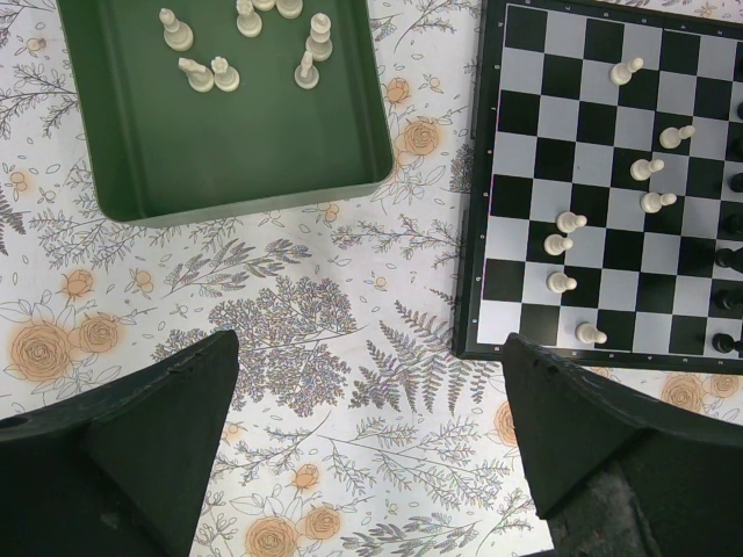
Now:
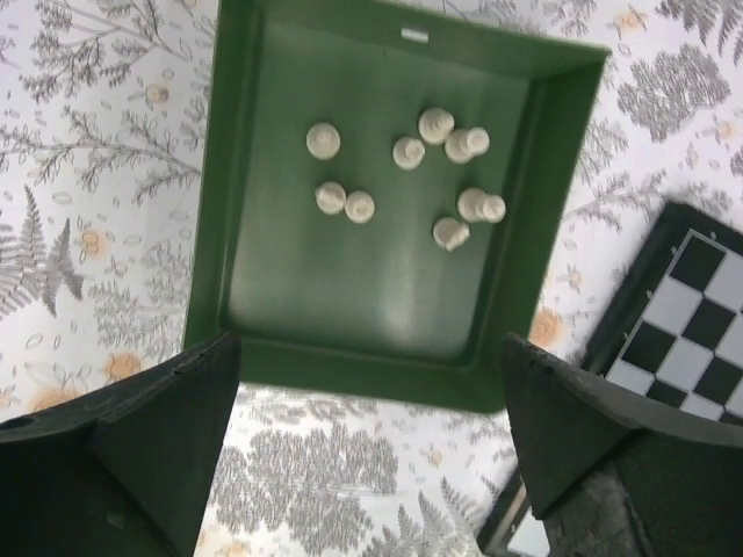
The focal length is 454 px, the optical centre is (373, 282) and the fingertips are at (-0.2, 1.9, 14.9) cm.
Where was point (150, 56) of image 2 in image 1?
[22, 16]
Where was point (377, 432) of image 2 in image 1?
[318, 275]
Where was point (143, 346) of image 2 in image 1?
[89, 258]
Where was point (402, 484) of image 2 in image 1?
[360, 319]
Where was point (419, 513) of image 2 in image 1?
[389, 344]
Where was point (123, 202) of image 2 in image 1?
[36, 139]
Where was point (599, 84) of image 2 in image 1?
out of view
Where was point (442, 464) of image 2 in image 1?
[390, 288]
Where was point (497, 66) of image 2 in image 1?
out of view
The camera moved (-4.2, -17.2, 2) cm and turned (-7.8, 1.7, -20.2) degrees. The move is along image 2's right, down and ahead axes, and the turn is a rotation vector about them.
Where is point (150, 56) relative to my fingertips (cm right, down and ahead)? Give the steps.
In image 1: (22, 16)
Lens distortion: small
Corrected for the turn = (22, 16) rotated by (7.8, -1.7, 20.2) degrees = (99, -210)
Parallax in y = -210 - 56 = -266 px
Pixels from centre = -210 - 282 = -492 px
Depth = (focal length · move down - pixels from centre · move ahead) / parallax = (454 · (-17.2) - (-492) · 2) / (-266) = (-7808.8 - (-984)) / (-266) = -6824.8 / (-266) = 25.7 cm
Right of the camera ≈ -12.8 cm
Down from the camera ≈ -13.0 cm
From the fingertips = (right, down, depth) - fingertips = (-12.8, -13.0, 25.7) - (-0.2, 1.9, 14.9) = (-12.6, -14.9, 10.8) cm
Is that point where the fingertips would close? no
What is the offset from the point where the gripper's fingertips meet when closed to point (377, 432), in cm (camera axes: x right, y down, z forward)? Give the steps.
In image 1: (318, 275)
Lens distortion: small
Corrected for the turn = (318, 275) rotated by (7.8, -1.7, 20.2) degrees = (320, 192)
Parallax in y = 192 - 432 = -240 px
Pixels from centre = 192 - 282 = -90 px
Depth = (focal length · move down - pixels from centre · move ahead) / parallax = (454 · (-17.2) - (-90) · 2) / (-240) = (-7808.8 - (-180)) / (-240) = -7628.8 / (-240) = 31.8 cm
Right of the camera = (x - centre x) · depth / focal length = (377 - 373) · 31.8 / 454 = 0.3 cm
Down from the camera = (y - centre y) · depth / focal length = (432 - 282) · 31.8 / 454 = 10.5 cm
From the fingertips = (right, down, depth) - fingertips = (0.3, 10.5, 31.8) - (-0.2, 1.9, 14.9) = (0.5, 8.6, 16.9) cm
Is that point where the fingertips would close? no
